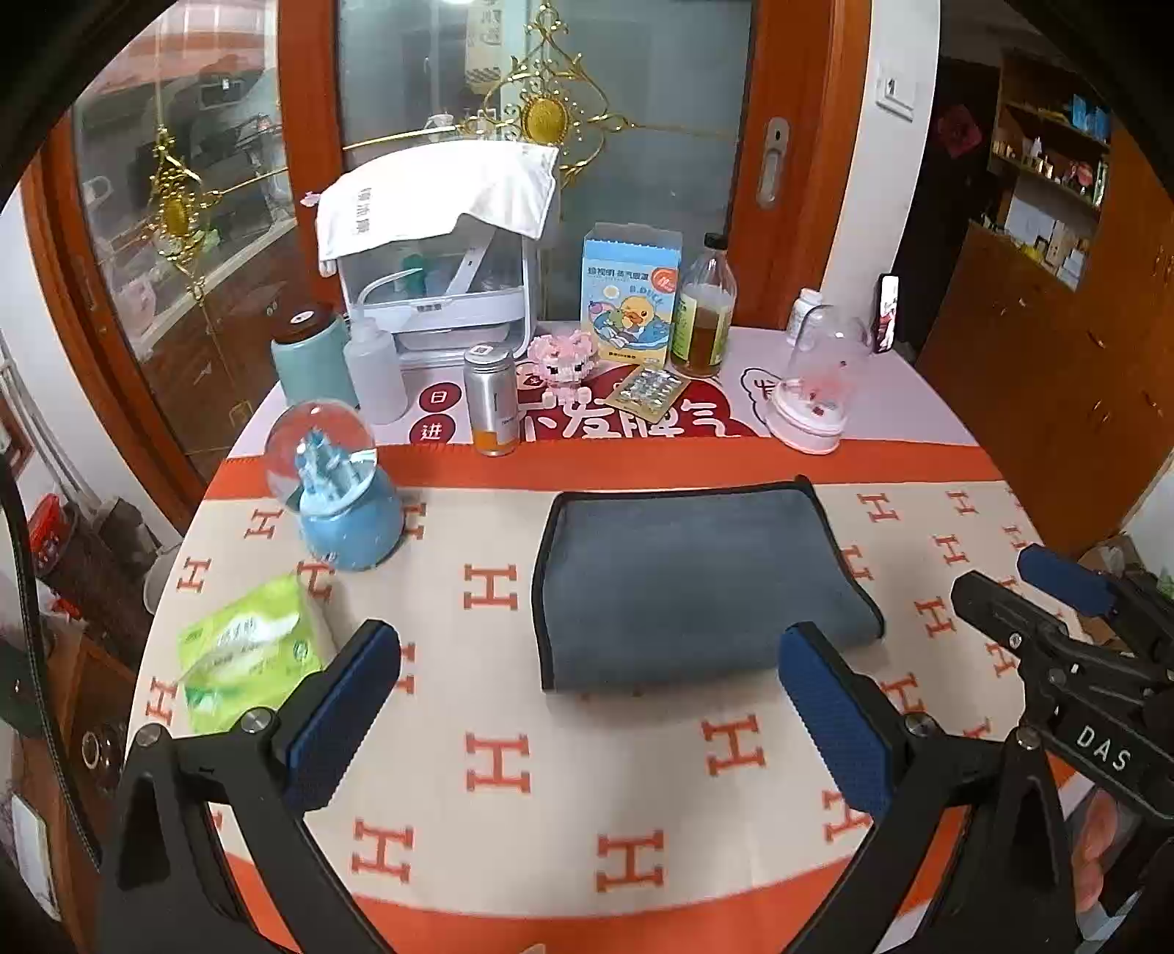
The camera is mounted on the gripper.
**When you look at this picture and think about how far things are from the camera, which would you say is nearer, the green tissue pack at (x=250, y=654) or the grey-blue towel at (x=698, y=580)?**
the green tissue pack

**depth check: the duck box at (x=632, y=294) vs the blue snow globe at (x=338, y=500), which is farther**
the duck box

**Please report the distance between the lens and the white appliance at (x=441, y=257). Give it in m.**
0.482 m

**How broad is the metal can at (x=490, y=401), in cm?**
5.0 cm

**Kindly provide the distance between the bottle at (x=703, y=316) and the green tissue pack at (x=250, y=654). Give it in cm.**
58.7 cm

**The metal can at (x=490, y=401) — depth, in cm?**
42.8 cm

